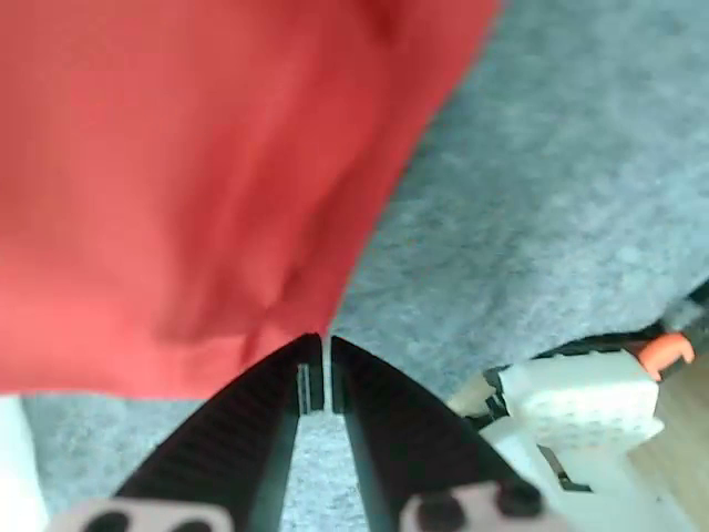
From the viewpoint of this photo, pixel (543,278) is 15.0 cm away.
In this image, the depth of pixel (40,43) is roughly 8.4 cm.
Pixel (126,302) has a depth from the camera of 11.2 cm.
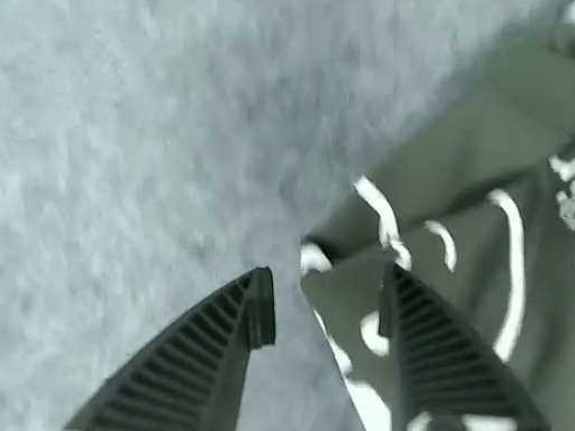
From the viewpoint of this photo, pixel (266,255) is 18.5 cm away.
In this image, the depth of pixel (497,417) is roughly 8.0 cm.
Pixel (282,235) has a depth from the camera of 18.4 cm.
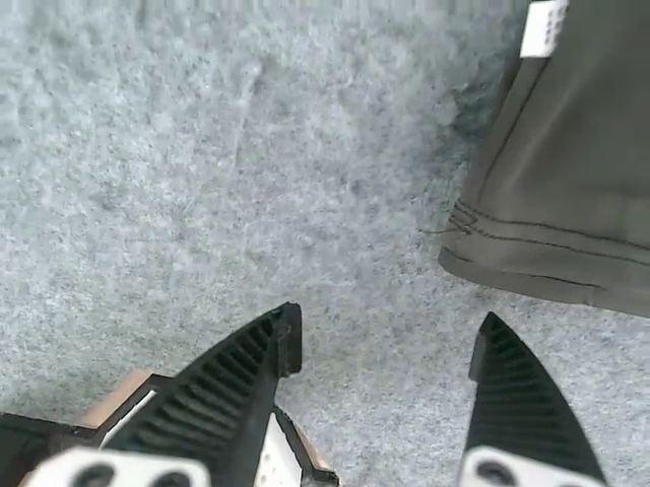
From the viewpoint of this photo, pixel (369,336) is 21.9 cm away.
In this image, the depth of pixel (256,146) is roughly 17.7 cm.
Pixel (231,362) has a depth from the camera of 10.3 cm.
